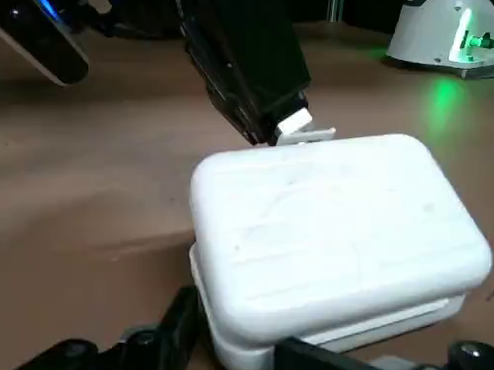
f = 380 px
Tell me the sideways offset of the box near column 340, row 237 relative to the end effector. Reply in plain English.
=> The left/right displacement of the box near column 340, row 237 relative to the tool tip is 0.037 meters right.
